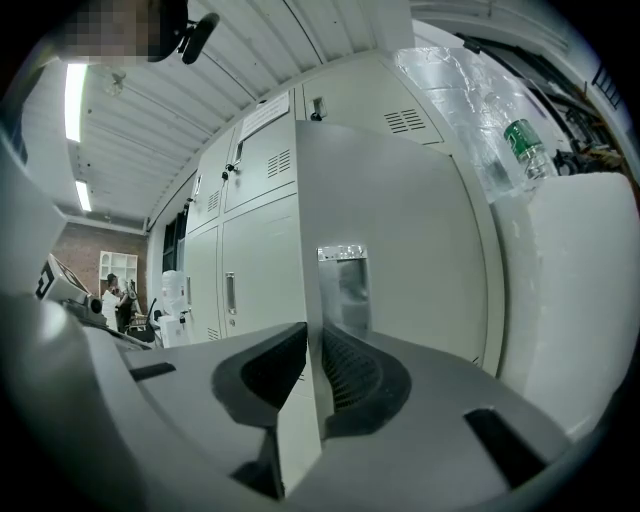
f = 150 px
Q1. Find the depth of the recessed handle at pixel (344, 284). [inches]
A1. 4.8 inches

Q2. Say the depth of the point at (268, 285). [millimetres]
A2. 301 millimetres

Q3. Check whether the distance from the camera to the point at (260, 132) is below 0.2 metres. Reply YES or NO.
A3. NO

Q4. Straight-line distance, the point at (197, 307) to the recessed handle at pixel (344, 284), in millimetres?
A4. 567 millimetres

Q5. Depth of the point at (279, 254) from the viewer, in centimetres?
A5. 29.7 centimetres

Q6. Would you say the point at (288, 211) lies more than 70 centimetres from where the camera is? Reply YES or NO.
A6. NO

